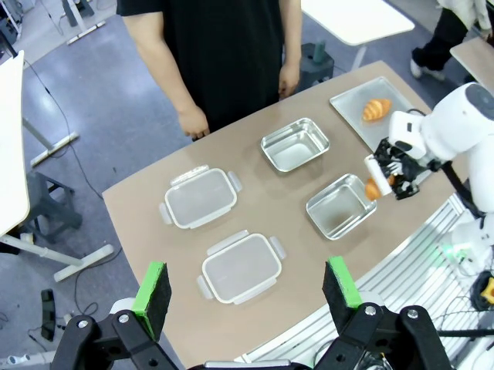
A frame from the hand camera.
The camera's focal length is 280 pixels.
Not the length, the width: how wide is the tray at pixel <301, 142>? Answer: 12.4 cm.
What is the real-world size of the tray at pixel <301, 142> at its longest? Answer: 18.3 cm.
